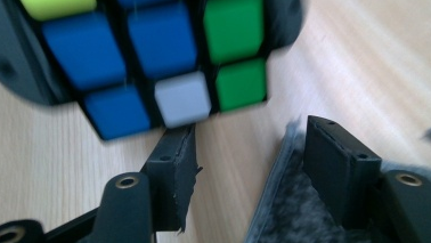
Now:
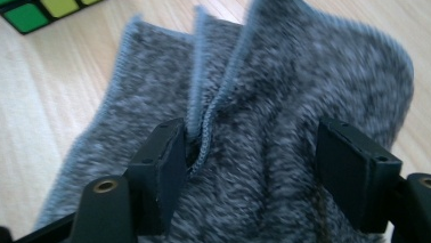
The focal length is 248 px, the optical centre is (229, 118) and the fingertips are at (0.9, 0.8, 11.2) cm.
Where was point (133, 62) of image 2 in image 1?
[288, 184]
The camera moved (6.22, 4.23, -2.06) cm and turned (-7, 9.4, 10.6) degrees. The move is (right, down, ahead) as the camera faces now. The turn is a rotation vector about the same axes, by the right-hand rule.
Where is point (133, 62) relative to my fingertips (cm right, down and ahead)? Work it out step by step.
In image 1: (288, 184)
Lens distortion: small
Corrected for the turn = (288, 184) rotated by (7, -9.4, -10.6) degrees = (253, 144)
Parallax in x = 253 − 133 = 120 px
Pixels from centre = 253 − 229 = 24 px
Depth = (focal length × move right − pixels from centre × move ahead) / parallax = (248 × 6.22 − 24 × (-2.06)) / 120 = (1542.56 − (-49.44)) / 120 = 1592 / 120 = 13.3 cm
Right of the camera = (x − centre x) × depth / focal length = (133 − 229) × 13.3 / 248 = -5.1 cm
Down from the camera = (y − centre y) × depth / focal length = (62 − 118) × 13.3 / 248 = -3.0 cm
From the fingertips = (right, down, depth) − fingertips = (-5.1, -3.0, 13.3) − (0.9, 0.8, 11.2) = (-6.0, -3.8, 2.1) cm
Between the fingers? no
